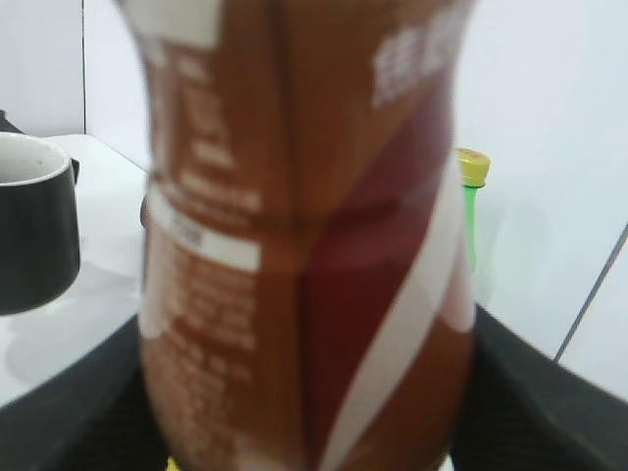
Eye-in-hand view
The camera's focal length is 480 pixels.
I'm wondering how far the spot at pixel (142, 370) is from the spot at pixel (7, 327). Answer in cm. Answer in JSON. Answer: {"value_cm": 45.5}
I want the depth gap: how far behind the spot at pixel (142, 370) is the spot at pixel (7, 327)? Answer in cm. Answer in JSON. Answer: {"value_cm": 36.7}
Quick one: depth of the spot at pixel (64, 418)? Answer in cm. Answer in JSON. Answer: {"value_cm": 6.7}
In three-dimensional space, how far apart are the spot at pixel (191, 293) and the spot at pixel (88, 404)? Answer in cm. Answer in JSON. Answer: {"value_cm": 2.5}
How far do you reckon the spot at pixel (494, 218) is from the spot at pixel (64, 418)? Answer in cm. Answer in JSON. Answer: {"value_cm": 46.5}
